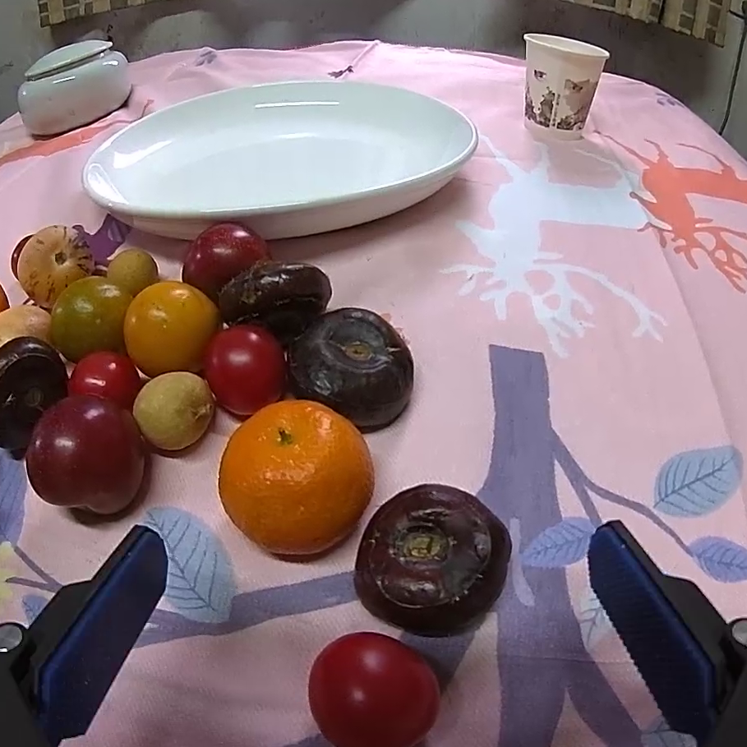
[request] Perspective aside, which is smaller, the small red tomato @ (375, 698) or the orange @ (297, 468)?
[reply] the small red tomato
[request] The orange @ (297, 468) is fixed in place; which horizontal direction should the paper cup be shifted to reach it?
[reply] left
[request] Suppose the orange @ (297, 468) doesn't move. Would the paper cup have to travel farther from the camera or closer to the camera to reach it?
[reply] closer
[request] Seen from the wrist camera, is moving the white oval plate @ (293, 156) toward the paper cup a move to the right or to the left?
[reply] right
[request] The paper cup stays where it is. Does the small red tomato @ (375, 698) need to be moved left or right to reach it?
[reply] right
[request] For the small red tomato @ (375, 698) to reach the white oval plate @ (293, 156), which depth direction relative to the camera is needed: farther or closer?
[reply] farther
[request] Image-space vertical direction needed to move the white oval plate @ (293, 156) onto the orange @ (297, 468): up or down?
[reply] down
